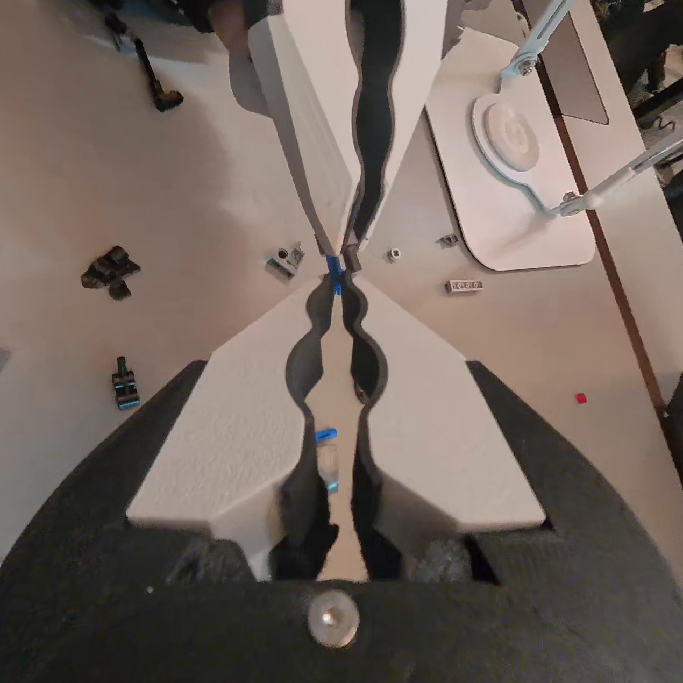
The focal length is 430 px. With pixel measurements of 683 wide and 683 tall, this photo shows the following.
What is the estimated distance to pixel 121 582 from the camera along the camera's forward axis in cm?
5.8

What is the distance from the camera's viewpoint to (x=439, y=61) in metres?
0.131

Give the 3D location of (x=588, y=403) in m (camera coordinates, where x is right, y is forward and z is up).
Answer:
(0.192, 0.342, -0.047)

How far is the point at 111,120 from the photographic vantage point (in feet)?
0.682

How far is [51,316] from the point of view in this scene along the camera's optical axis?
0.588 feet

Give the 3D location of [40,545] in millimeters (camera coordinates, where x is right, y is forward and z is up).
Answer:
(-42, 61, -28)

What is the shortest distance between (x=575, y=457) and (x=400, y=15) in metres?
0.123

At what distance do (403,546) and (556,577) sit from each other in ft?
0.085

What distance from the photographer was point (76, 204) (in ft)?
0.632

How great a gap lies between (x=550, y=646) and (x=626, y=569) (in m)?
0.019

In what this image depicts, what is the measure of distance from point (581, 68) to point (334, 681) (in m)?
0.614

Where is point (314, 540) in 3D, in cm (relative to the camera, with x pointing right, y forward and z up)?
(-1.3, 21.3, -9.4)

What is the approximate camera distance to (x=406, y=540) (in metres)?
0.076

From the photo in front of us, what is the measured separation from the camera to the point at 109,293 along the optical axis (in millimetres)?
191

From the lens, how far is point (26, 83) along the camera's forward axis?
0.630 ft

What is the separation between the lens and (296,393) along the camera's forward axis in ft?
0.303
